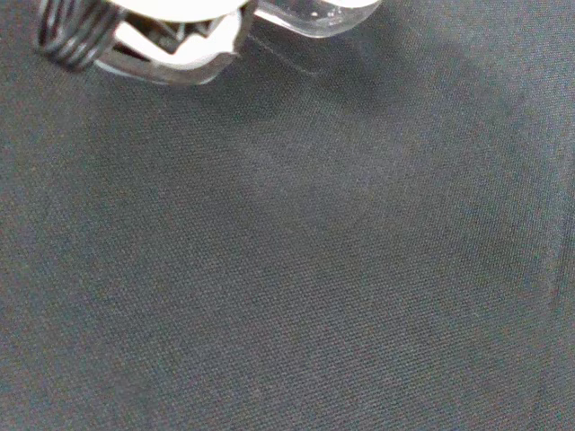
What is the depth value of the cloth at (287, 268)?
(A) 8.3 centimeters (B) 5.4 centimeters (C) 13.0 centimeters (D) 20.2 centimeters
C

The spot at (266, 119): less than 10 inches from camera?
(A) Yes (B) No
A

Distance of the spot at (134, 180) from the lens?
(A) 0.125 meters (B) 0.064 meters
A

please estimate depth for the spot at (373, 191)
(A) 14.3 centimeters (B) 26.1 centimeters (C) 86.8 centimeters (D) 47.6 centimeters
A

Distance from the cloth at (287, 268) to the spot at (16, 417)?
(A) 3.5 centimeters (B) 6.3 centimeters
B

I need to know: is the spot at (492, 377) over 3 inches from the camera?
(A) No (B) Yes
B

